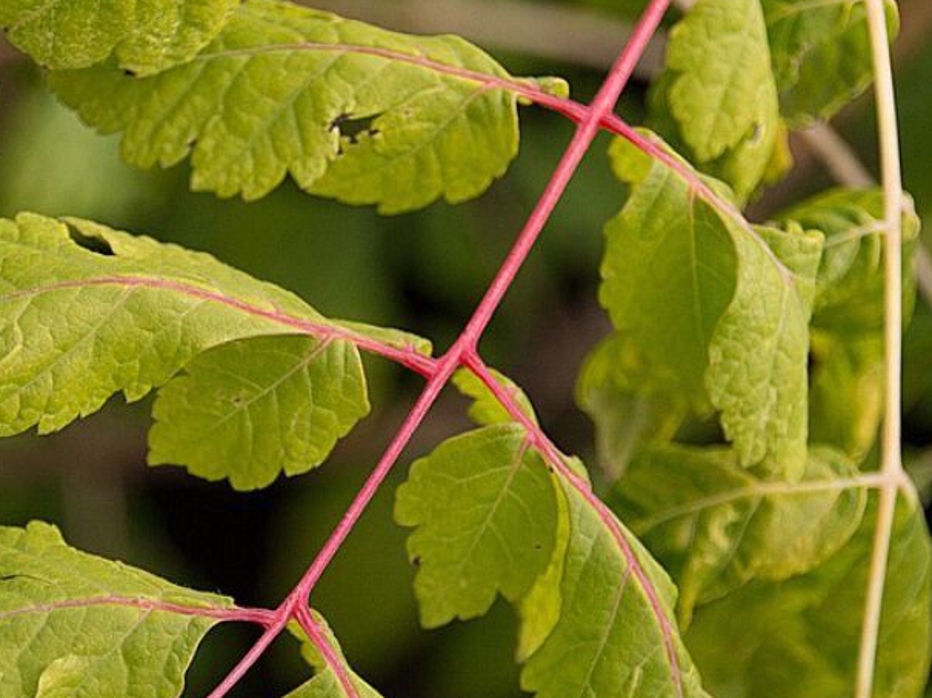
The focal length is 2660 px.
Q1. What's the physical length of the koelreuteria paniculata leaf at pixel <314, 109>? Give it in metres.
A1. Somewhere around 0.061 metres.

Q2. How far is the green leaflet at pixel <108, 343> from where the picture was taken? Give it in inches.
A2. Depth: 11.6 inches.

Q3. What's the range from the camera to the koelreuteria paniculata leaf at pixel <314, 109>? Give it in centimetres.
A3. About 32.2 centimetres from the camera.

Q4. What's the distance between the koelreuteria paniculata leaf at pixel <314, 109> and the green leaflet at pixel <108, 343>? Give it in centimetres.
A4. Just about 4.7 centimetres.

